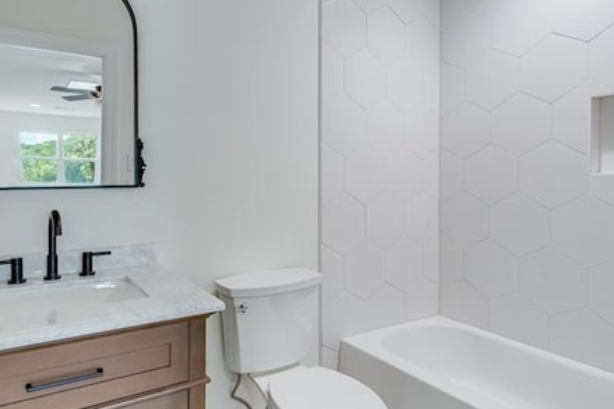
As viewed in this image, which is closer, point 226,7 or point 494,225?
point 226,7

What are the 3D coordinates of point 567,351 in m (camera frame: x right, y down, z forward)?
(1.17, 0.65, 2.19)

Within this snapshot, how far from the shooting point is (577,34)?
6.78 feet

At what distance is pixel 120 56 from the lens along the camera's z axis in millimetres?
1720

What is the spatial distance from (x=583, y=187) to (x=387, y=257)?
967 millimetres

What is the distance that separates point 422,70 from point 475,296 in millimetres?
1276

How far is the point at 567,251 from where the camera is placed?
2.16 metres

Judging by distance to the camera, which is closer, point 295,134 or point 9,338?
point 9,338

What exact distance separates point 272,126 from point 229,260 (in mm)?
635

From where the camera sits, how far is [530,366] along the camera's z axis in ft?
7.47

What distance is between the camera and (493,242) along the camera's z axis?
2.47 metres

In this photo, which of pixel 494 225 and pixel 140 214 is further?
pixel 494 225

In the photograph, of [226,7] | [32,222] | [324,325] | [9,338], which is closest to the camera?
[9,338]

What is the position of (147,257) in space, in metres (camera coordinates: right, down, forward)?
(-0.63, 0.21, 1.81)

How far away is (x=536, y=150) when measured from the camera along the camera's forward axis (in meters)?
2.25

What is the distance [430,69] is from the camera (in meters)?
2.66

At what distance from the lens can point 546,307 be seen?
226cm

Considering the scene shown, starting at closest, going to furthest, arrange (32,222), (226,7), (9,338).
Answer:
(9,338) → (32,222) → (226,7)

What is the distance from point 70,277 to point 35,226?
0.70 ft

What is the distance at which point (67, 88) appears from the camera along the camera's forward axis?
5.41 feet

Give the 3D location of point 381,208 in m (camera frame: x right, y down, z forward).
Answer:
(0.39, 0.02, 2.49)

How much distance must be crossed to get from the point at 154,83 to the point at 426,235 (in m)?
1.70

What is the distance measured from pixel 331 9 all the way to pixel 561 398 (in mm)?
2069
